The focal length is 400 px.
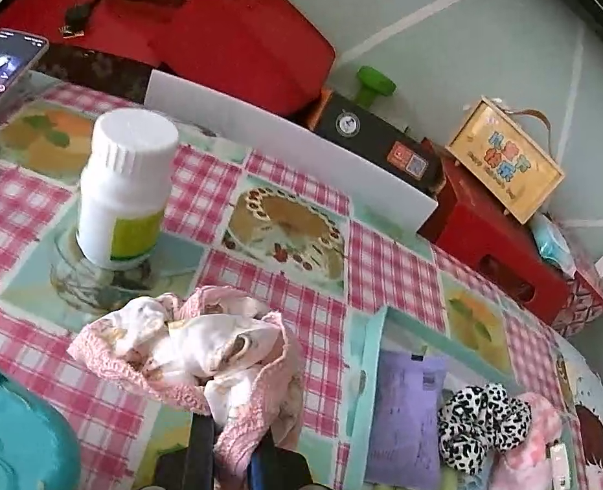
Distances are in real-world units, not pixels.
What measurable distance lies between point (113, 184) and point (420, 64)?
669 millimetres

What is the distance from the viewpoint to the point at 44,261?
0.745ft

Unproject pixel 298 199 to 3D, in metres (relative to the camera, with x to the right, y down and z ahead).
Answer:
(-0.002, -0.047, 0.407)

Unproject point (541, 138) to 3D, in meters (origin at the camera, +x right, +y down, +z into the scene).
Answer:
(0.511, -0.244, 0.712)

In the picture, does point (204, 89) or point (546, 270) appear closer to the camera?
point (204, 89)

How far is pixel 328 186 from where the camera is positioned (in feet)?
1.504

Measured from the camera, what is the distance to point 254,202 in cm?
37.3

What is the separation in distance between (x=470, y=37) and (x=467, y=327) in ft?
1.824

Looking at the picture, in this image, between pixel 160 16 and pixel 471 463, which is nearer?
pixel 471 463

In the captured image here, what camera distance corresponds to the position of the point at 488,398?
0.858 ft

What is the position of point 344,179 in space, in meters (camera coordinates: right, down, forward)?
(0.056, -0.084, 0.504)

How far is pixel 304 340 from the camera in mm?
285

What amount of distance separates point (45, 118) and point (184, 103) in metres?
0.178

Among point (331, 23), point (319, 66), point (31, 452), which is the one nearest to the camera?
point (31, 452)

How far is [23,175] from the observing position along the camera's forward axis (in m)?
0.269

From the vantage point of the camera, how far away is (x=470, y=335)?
1.311 ft

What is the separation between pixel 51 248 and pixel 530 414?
0.376 meters

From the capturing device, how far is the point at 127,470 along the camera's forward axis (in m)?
0.164

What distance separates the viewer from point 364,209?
1.506 ft

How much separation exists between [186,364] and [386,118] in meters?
0.744

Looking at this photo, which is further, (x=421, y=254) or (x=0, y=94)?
(x=421, y=254)

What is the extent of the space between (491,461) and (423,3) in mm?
713

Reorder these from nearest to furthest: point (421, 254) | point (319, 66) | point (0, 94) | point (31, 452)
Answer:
point (31, 452), point (0, 94), point (421, 254), point (319, 66)
